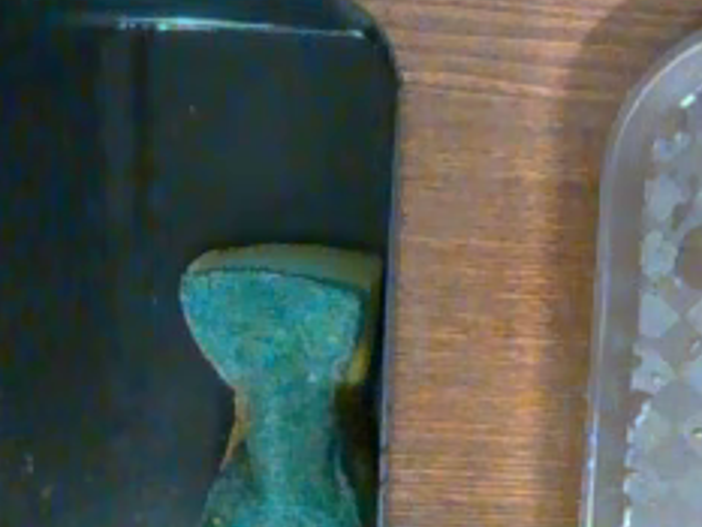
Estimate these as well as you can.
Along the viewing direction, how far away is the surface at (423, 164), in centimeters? About 30.2 centimeters.
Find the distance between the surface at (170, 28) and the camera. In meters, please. About 0.317 meters.
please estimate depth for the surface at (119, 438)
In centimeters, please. About 33.8 centimeters.
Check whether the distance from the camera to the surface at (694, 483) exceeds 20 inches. No.
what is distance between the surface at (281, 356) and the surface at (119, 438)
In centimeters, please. About 8.1 centimeters.
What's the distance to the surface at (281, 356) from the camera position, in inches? About 11.3 inches.
